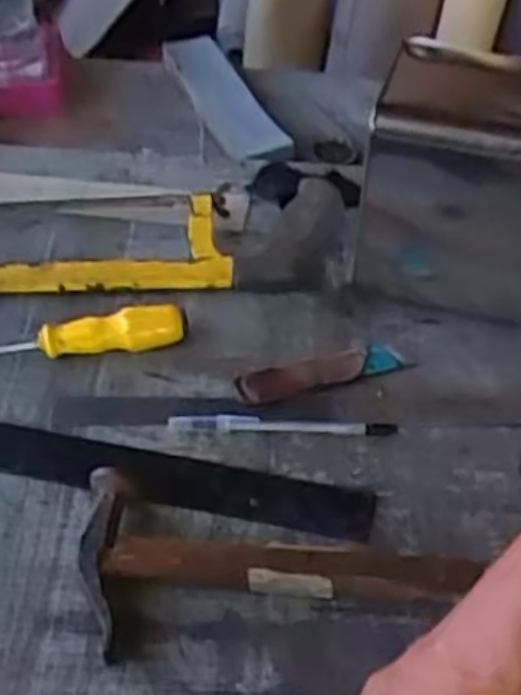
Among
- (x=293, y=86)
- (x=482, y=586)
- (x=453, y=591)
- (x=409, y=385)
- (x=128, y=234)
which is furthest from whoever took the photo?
(x=293, y=86)

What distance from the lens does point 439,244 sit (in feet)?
2.516

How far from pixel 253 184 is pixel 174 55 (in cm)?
22.2

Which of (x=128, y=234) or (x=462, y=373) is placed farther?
(x=128, y=234)

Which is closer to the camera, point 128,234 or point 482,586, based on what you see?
point 482,586

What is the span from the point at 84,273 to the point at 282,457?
0.724ft

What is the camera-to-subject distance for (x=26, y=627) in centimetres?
51.8

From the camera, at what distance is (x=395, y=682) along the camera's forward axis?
0.395 meters

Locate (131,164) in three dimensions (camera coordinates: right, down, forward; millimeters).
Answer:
(-114, -158, 846)

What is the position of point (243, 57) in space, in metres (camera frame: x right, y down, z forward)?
(-0.030, -0.494, 1.688)

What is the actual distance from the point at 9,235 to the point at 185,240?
0.490ft

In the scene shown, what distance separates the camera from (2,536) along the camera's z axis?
562 mm

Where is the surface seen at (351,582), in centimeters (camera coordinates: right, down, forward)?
(5.4, 13.8, 52.7)

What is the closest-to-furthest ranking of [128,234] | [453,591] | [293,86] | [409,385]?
[453,591] < [409,385] < [128,234] < [293,86]

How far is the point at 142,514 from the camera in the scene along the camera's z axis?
581 mm

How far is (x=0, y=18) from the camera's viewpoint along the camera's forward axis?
3.030 feet

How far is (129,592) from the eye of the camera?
53.3 cm

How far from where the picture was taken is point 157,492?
1.930ft

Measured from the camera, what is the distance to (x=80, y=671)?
501 mm

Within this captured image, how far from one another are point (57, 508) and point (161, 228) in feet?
0.936

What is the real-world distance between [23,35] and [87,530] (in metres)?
0.591

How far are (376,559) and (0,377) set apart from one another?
0.299 meters
